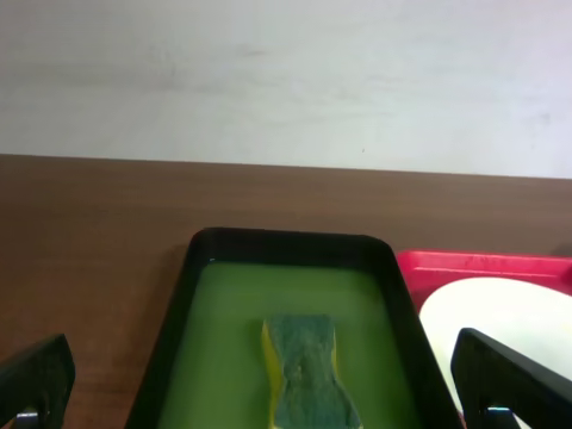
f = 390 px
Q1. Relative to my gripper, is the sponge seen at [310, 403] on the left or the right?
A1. Right.

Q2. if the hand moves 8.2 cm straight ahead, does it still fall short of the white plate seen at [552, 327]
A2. Yep.

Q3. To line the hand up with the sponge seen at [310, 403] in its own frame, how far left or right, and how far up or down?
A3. 2.8 cm right; 13.4 cm down.

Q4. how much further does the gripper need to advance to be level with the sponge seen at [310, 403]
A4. 9.0 cm.

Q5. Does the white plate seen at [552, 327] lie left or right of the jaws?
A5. Right.

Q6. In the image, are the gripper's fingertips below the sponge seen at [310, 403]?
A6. Nope.

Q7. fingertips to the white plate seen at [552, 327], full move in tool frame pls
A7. 24.8 cm right; 16.0 cm down; 18.5 cm forward.

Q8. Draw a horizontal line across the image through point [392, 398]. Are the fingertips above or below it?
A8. Above.

